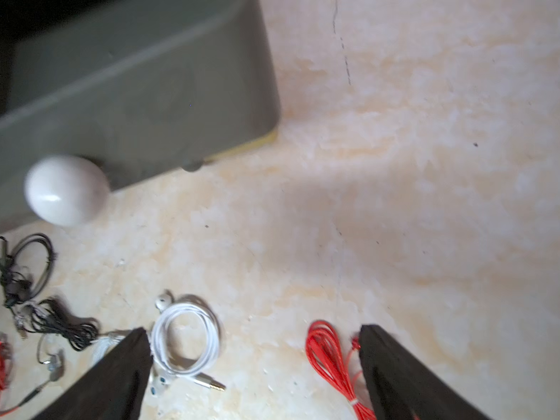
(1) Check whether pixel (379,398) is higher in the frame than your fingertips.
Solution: no
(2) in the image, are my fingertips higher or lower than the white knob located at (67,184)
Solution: lower
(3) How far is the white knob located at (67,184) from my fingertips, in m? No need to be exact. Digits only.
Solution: 0.10
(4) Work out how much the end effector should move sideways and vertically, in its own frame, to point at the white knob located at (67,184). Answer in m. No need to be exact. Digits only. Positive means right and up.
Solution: [-0.08, 0.05]
